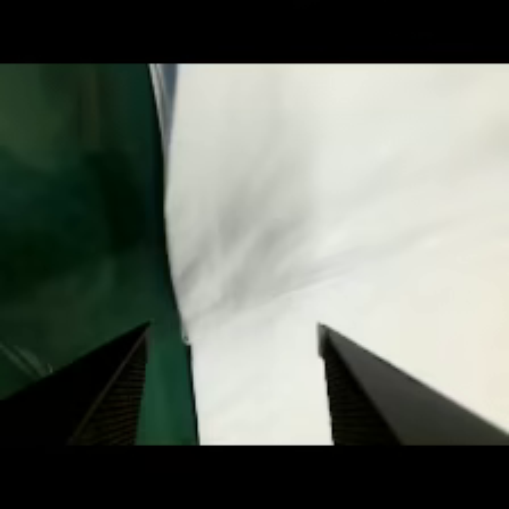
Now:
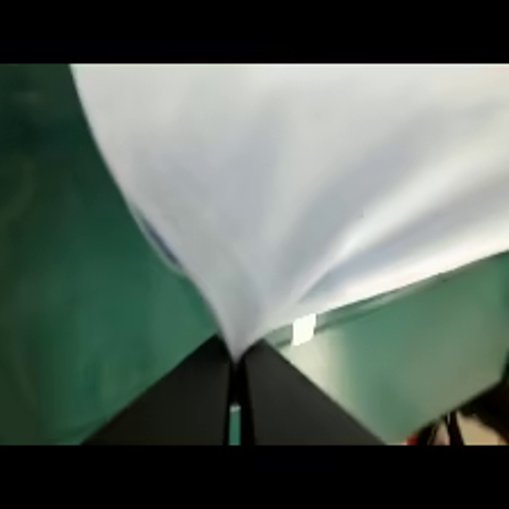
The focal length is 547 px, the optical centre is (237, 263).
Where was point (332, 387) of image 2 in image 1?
out of view
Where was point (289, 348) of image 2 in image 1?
out of view
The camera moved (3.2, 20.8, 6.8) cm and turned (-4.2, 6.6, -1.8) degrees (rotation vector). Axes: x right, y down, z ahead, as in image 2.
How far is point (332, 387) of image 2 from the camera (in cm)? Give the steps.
In image 1: out of view, so can't triangulate
Depth: about 42.1 cm
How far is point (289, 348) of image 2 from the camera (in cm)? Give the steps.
In image 1: out of view, so can't triangulate
Depth: about 38.1 cm
